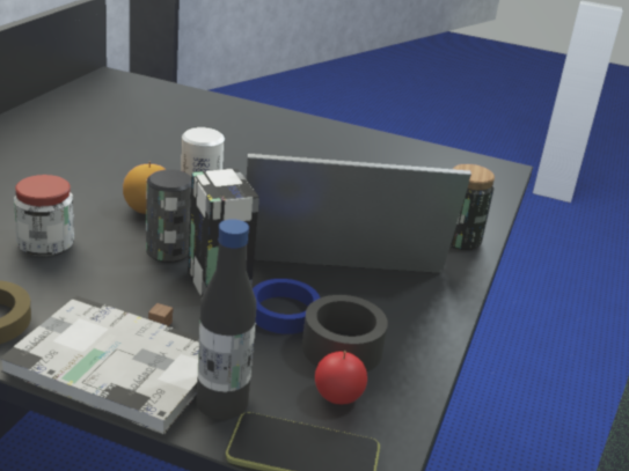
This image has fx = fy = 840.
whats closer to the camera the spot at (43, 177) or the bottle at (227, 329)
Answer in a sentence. That would be the bottle at (227, 329).
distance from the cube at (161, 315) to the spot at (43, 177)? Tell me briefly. approx 30.1 centimeters
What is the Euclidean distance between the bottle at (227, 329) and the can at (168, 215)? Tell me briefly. Around 33.4 centimeters.
